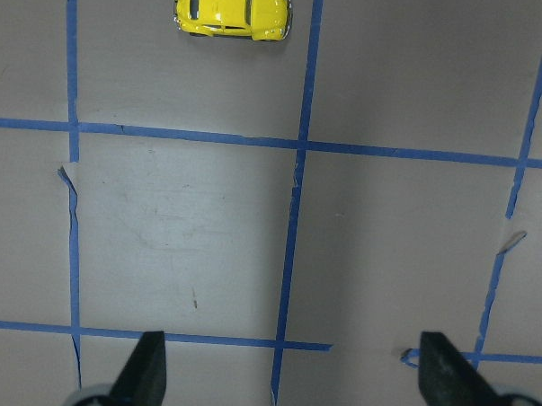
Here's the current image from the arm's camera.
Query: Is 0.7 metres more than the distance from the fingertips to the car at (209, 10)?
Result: Yes.
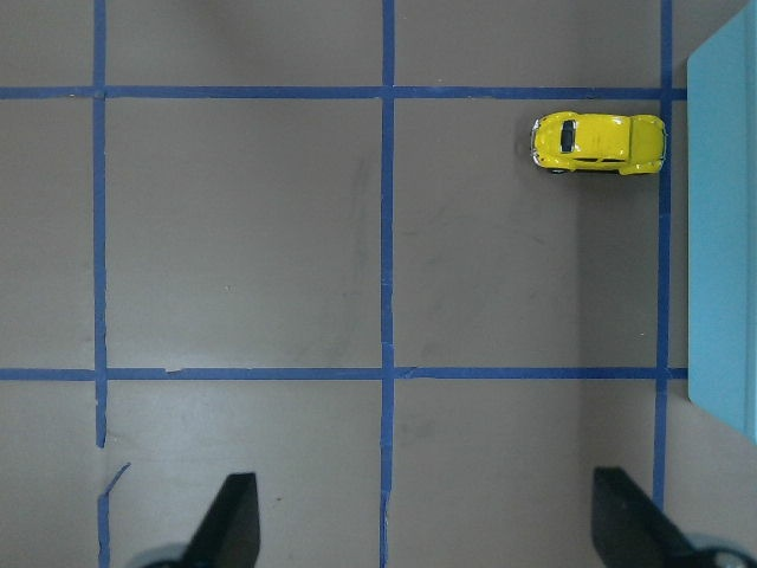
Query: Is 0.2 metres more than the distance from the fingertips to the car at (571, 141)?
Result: No.
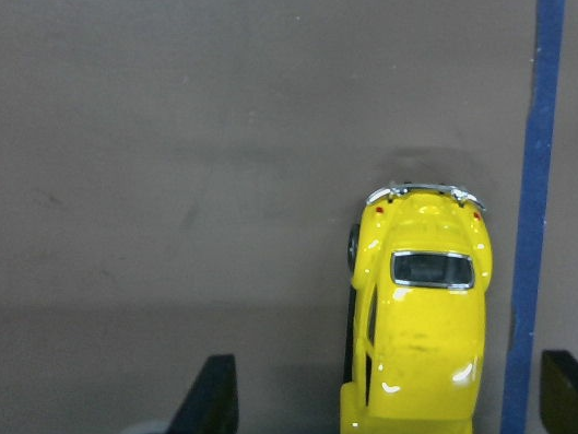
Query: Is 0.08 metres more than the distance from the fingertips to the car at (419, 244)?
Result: Yes.
